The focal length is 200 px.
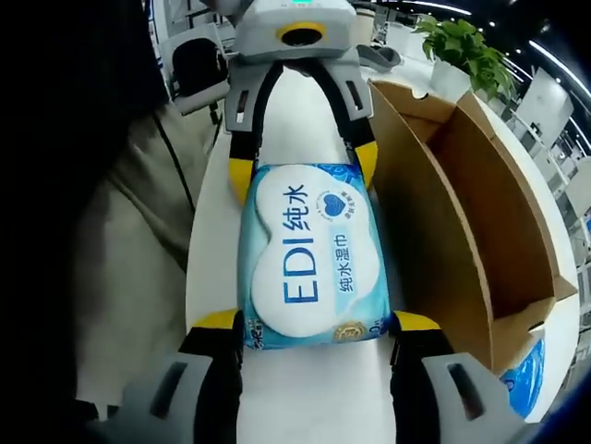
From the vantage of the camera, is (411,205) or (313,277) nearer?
(313,277)

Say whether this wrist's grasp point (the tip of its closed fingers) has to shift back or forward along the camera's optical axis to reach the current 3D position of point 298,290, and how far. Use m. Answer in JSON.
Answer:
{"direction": "back", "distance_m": 0.031}

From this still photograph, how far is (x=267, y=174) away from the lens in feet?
0.421

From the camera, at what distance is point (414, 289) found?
13.6 cm

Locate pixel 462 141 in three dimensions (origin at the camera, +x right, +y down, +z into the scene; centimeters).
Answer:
(21.4, -12.0, 19.3)

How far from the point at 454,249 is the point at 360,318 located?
0.227ft

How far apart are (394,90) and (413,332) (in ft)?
0.809

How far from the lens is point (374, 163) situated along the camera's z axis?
0.508 feet

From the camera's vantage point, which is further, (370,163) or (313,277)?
(370,163)

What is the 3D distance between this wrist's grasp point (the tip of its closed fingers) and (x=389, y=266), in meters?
0.074

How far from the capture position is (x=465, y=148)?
0.623 ft

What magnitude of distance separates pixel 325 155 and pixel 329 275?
0.169 metres

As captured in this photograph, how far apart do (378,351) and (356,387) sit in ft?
0.121

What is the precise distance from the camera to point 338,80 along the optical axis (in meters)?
0.118

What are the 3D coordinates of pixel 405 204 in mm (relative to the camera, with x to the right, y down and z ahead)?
(79, -17, 147)

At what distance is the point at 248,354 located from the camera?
12.6 cm

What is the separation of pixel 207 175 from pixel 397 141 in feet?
0.697

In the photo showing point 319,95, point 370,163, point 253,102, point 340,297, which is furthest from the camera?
point 319,95

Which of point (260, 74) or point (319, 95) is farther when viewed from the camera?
point (319, 95)

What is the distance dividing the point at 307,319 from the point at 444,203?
105mm

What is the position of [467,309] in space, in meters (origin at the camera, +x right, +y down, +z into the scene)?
(0.089, 0.047, 0.075)

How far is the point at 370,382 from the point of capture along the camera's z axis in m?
0.117

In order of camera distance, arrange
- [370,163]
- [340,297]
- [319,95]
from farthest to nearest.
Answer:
1. [319,95]
2. [370,163]
3. [340,297]

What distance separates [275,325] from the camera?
8.9 cm

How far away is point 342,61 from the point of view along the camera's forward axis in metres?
0.109

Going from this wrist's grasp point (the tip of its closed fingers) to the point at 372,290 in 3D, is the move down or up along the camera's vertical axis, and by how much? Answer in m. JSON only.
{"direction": "up", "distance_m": 0.019}

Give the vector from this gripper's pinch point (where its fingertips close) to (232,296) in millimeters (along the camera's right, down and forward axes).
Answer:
(-78, 5, 20)
